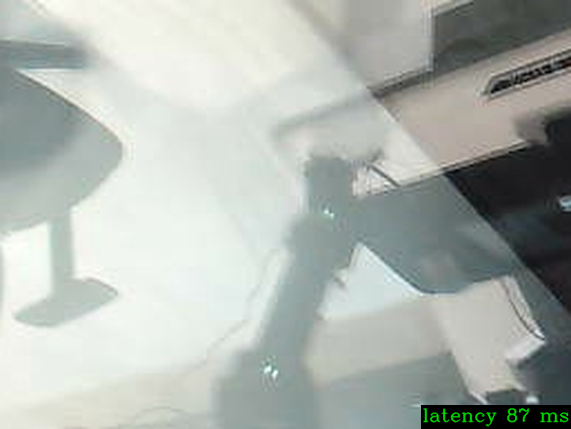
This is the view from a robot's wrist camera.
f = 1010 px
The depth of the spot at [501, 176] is 1279 millimeters.
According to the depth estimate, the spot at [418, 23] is 1081 millimeters from the camera.
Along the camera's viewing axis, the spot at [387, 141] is 1193 millimeters out.
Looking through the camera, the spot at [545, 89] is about 1133 millimeters away.
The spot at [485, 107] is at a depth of 1166 millimeters.
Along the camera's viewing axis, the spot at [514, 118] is 1180 millimeters out.
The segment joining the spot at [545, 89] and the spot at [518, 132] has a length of 85 millimeters.
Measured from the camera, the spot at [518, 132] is 1206 millimeters away.
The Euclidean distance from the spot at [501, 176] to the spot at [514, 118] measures 118 millimeters.
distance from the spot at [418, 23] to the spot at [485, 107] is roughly 147 millimeters
